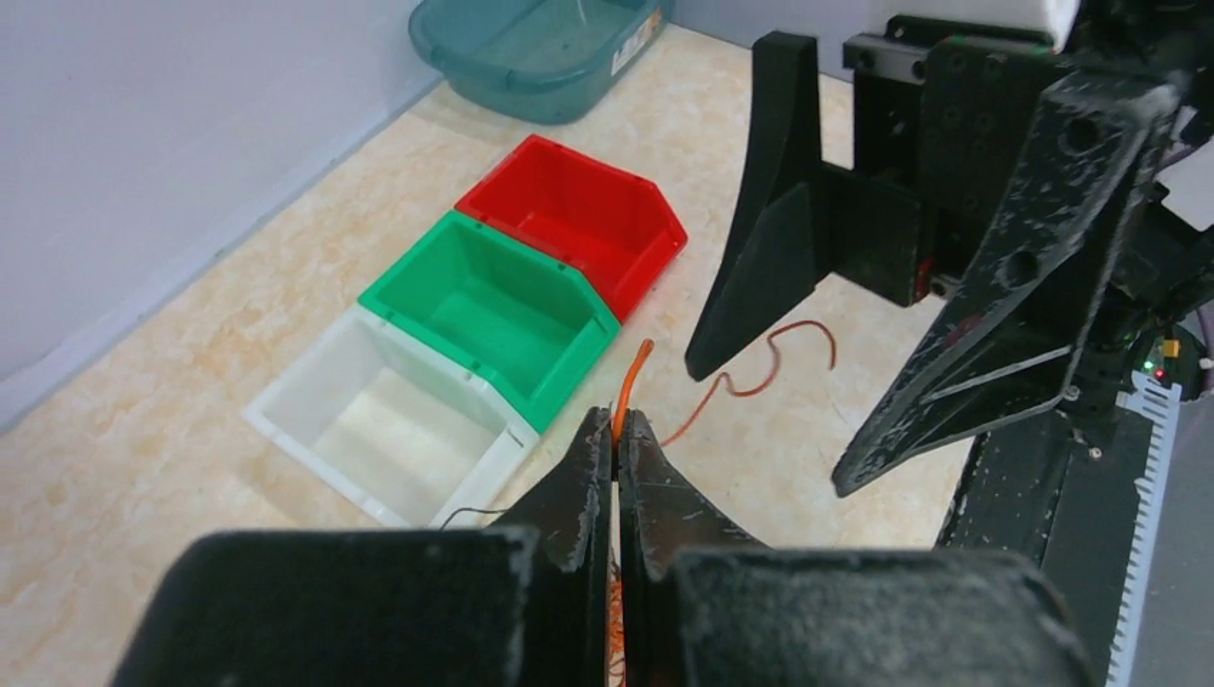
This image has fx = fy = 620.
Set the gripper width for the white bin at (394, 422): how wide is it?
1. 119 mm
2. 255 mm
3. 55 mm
1.
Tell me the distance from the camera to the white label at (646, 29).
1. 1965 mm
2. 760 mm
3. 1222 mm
2.
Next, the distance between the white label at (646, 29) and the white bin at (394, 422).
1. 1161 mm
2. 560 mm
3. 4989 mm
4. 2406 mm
2.
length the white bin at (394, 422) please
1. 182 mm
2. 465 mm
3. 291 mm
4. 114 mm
1.
